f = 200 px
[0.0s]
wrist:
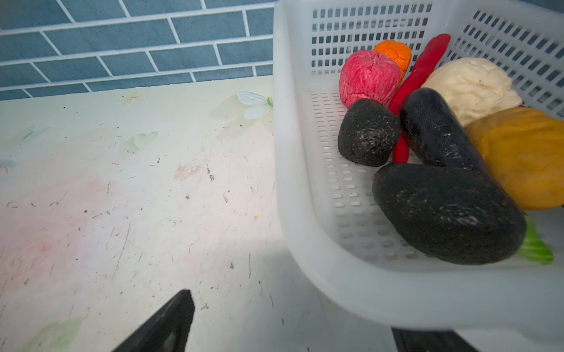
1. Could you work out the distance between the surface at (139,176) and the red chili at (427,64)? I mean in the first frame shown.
Approximately 396 millimetres.
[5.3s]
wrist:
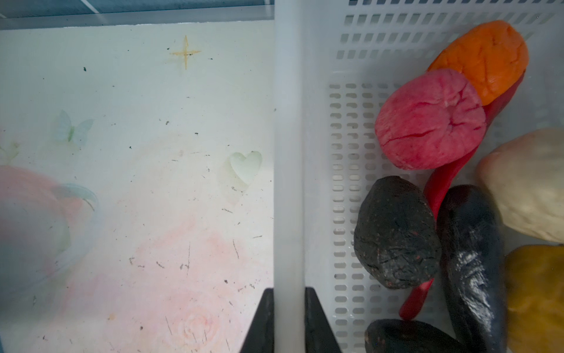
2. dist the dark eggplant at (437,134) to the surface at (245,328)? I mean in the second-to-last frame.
Approximately 217 millimetres.
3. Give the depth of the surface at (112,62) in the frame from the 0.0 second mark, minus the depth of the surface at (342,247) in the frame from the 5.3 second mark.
180 millimetres.
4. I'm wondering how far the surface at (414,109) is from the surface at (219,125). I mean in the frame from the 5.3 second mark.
Approximately 177 millimetres.
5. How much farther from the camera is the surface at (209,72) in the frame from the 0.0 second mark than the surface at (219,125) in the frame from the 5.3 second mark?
184 millimetres.
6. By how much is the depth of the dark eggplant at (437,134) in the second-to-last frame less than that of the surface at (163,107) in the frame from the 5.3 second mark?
37 millimetres.
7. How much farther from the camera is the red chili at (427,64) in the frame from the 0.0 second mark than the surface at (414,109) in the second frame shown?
129 millimetres.
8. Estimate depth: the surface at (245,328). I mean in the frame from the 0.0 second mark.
Approximately 141 millimetres.
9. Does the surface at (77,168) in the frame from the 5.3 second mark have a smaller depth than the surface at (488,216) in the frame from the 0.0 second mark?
No.
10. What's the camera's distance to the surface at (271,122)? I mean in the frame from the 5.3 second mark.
Approximately 209 millimetres.
